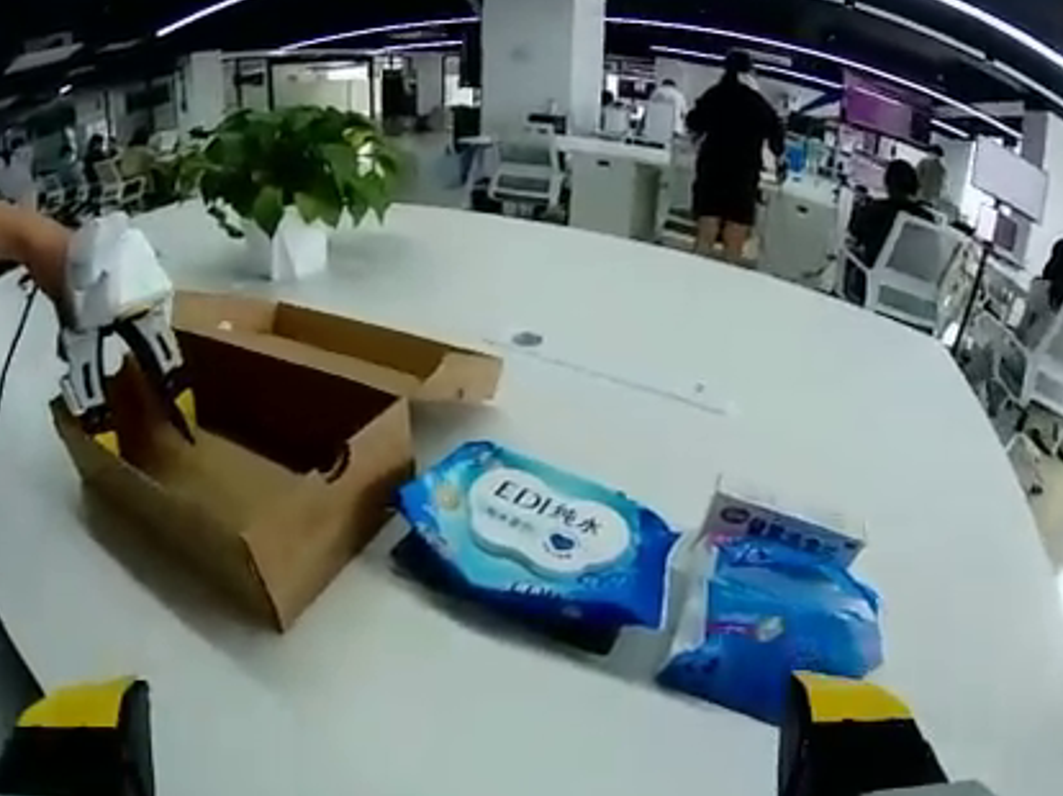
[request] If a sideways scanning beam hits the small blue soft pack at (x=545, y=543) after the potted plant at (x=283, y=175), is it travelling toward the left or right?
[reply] Right.
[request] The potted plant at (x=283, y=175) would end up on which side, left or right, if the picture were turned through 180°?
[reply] Right.
